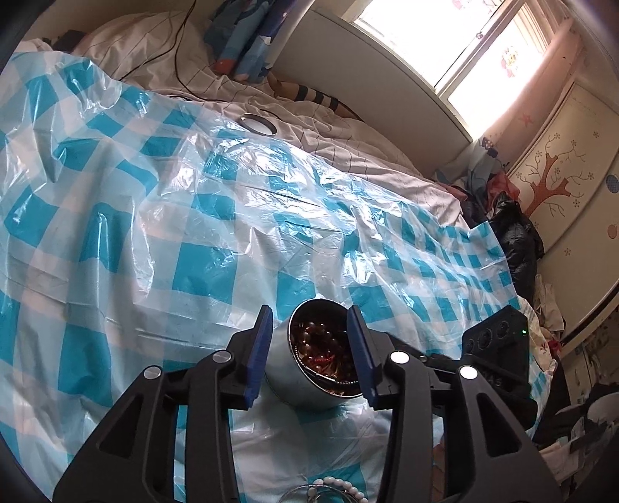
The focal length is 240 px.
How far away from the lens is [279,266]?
0.877 ft

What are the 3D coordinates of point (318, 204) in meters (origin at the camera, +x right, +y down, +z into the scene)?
(0.019, -0.082, 0.410)

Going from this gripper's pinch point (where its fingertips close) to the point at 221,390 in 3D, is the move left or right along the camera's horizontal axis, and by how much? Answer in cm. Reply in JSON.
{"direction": "left", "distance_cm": 2.9}

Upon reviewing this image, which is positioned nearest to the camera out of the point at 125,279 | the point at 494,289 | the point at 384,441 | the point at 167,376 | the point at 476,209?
the point at 167,376

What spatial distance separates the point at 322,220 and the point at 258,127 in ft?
1.033

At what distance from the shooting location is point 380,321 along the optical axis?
298 mm

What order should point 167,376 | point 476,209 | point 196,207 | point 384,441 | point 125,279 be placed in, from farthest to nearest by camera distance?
1. point 476,209
2. point 196,207
3. point 384,441
4. point 125,279
5. point 167,376

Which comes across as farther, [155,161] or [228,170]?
[228,170]

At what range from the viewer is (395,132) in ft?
3.275

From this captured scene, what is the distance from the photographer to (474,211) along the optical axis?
3.207 feet

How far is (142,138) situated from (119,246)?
0.247 metres

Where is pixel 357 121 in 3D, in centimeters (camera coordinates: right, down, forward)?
(20.5, -53.6, 85.9)

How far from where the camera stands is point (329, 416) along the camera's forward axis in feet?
0.587

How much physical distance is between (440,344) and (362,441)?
0.712ft

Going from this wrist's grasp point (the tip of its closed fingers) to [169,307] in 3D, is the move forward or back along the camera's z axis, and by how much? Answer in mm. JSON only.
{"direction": "forward", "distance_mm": 25}

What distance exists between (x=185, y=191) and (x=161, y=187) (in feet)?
0.107

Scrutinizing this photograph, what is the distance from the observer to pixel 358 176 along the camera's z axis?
0.633 m

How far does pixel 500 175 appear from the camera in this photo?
40.14 inches

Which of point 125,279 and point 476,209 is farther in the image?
point 476,209

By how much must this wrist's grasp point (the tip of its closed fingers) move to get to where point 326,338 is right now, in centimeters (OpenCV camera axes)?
(1.8, 4.8, 8.8)

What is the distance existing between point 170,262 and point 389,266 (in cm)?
34.4

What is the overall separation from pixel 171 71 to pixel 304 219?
54.4cm

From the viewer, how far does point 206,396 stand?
60 mm

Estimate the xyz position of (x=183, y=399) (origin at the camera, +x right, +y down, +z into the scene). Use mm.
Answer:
(-45, 54, 66)

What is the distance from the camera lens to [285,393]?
0.555 feet

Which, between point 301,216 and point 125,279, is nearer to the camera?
point 125,279

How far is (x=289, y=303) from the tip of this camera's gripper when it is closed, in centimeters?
12.6
